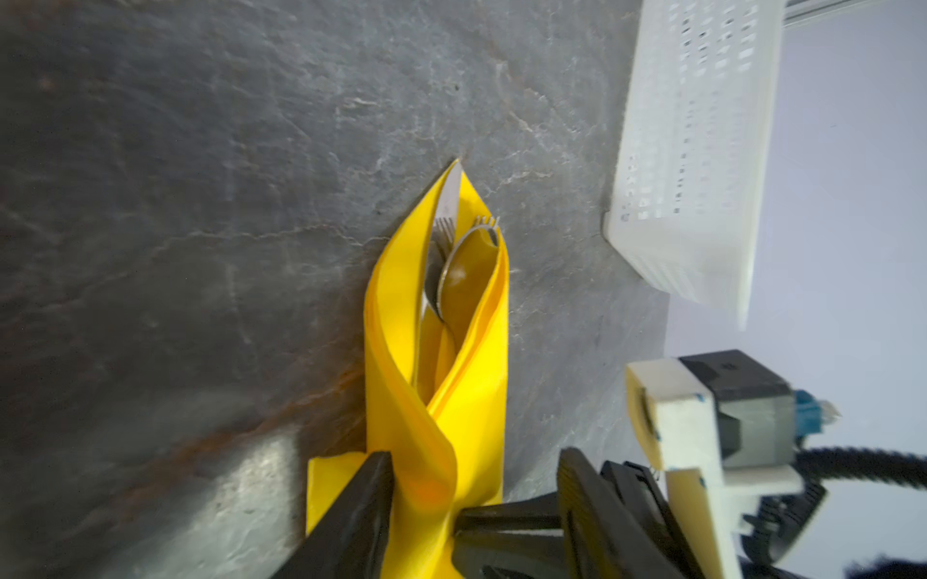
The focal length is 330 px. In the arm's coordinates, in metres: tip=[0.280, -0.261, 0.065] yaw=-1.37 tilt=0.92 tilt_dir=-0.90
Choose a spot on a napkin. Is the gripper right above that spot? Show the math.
Napkin: at (452, 401)
Where the gripper would land: (366, 416)
Error right in the image: about 0.032 m
Error up in the image: about 0.000 m
Image right, in the arm's axes = (cos(yaw), sin(yaw)) = (cos(-1.37), sin(-1.37)) = (0.199, -0.980)
Image up, in the arm's axes = (-sin(yaw), cos(yaw)) = (0.980, 0.199)
Move = error right * image right + error up * image up = 0.032 * (0.199, -0.980) + 0.000 * (0.980, 0.199) = (0.006, -0.031) m
Target = tip + move = (0.280, -0.261) + (0.006, -0.031) = (0.286, -0.292) m
Length of the move = sqrt(0.006^2 + (-0.031)^2) = 0.032 m
Lined up (within 0.02 m)? 0.032 >= 0.02, so no
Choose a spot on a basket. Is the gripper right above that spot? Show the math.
Basket: at (703, 126)
Where the gripper would land: (366, 416)
Error right in the image: about 0.235 m
Error up in the image: about 0.146 m
Image right, in the arm's axes = (cos(yaw), sin(yaw)) = (cos(-1.37), sin(-1.37)) = (0.199, -0.980)
Image up, in the arm's axes = (-sin(yaw), cos(yaw)) = (0.980, 0.199)
Move = error right * image right + error up * image up = 0.235 * (0.199, -0.980) + 0.146 * (0.980, 0.199) = (0.190, -0.201) m
Target = tip + move = (0.280, -0.261) + (0.190, -0.201) = (0.470, -0.462) m
Length of the move = sqrt(0.190^2 + (-0.201)^2) = 0.277 m
Lined up (within 0.02 m)? 0.277 >= 0.02, so no
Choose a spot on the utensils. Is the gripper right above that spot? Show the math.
Utensils: at (454, 270)
Where the gripper would land: (366, 416)
Error right in the image: about 0.043 m
Error up in the image: about 0.051 m
Image right, in the arm's axes = (cos(yaw), sin(yaw)) = (cos(-1.37), sin(-1.37)) = (0.199, -0.980)
Image up, in the arm's axes = (-sin(yaw), cos(yaw)) = (0.980, 0.199)
Move = error right * image right + error up * image up = 0.043 * (0.199, -0.980) + 0.051 * (0.980, 0.199) = (0.059, -0.032) m
Target = tip + move = (0.280, -0.261) + (0.059, -0.032) = (0.339, -0.293) m
Length of the move = sqrt(0.059^2 + (-0.032)^2) = 0.067 m
Lined up (within 0.02 m)? 0.067 >= 0.02, so no
